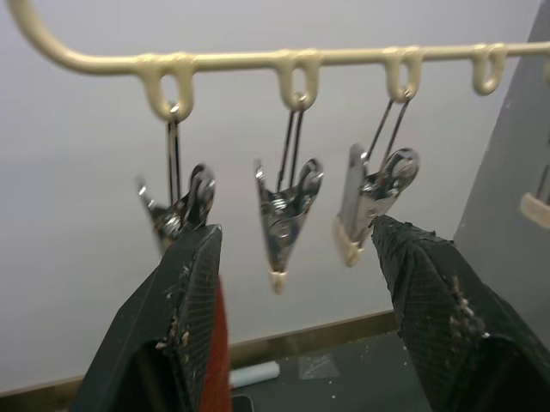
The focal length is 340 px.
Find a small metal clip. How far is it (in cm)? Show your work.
Location: (284, 208)
Opposite edges: (260, 206), (314, 199)
Span in the image = sqrt((314 - 260)^2 + (206 - 199)^2) = 54 px
Real span: about 3.2 cm
Distance from the camera = focal length * real span / span in the image = 340 * 3.2 / 54 = 20.1 cm
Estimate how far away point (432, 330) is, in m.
0.071
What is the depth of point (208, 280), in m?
0.082
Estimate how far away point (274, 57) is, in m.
0.158
